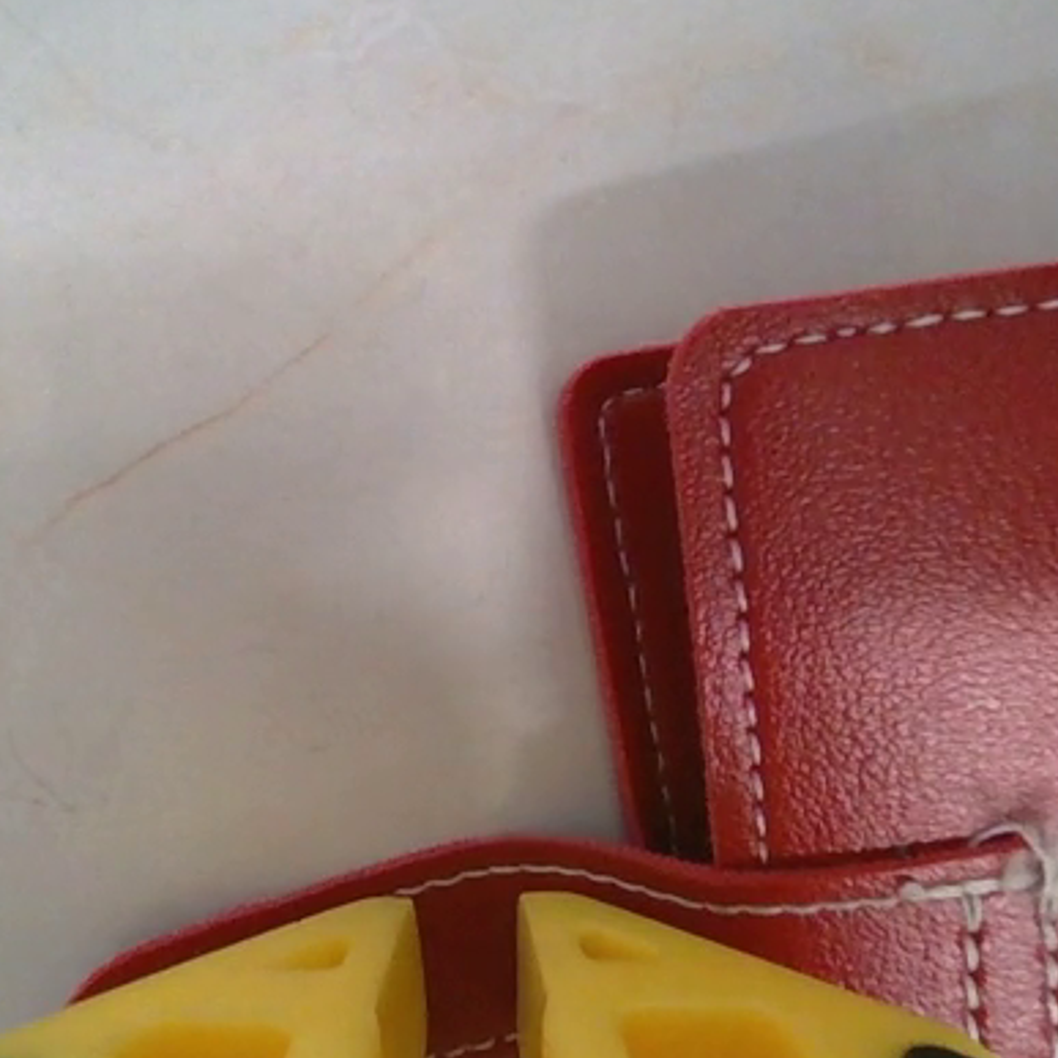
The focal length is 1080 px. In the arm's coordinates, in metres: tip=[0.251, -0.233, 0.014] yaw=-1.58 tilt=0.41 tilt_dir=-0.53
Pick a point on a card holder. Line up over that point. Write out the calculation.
Card holder: at (991, 602)
Where the gripper would land: (462, 945)
Error right in the image ~ 0.033 m
Error up in the image ~ 0.032 m
Image right, in the arm's axes = (cos(yaw), sin(yaw)) = (cos(-1.58), sin(-1.58)) = (-0.009, -1.000)
Image up, in the arm's axes = (-sin(yaw), cos(yaw)) = (1.000, -0.009)
Move = error right * image right + error up * image up = 0.033 * (-0.009, -1.000) + 0.032 * (1.000, -0.009) = (0.032, -0.033) m
Target = tip + move = (0.251, -0.233) + (0.032, -0.033) = (0.283, -0.266) m
Length of the move = sqrt(0.032**2 + (-0.033)**2) = 0.046 m
Lined up to begin with (within 0.02 m)? 0.046 >= 0.02, so no
